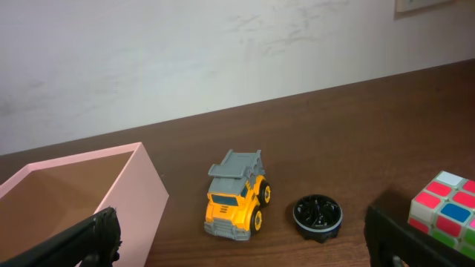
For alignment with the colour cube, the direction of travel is right.
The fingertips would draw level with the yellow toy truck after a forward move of 145 mm.
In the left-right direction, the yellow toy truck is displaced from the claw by 4 mm right.
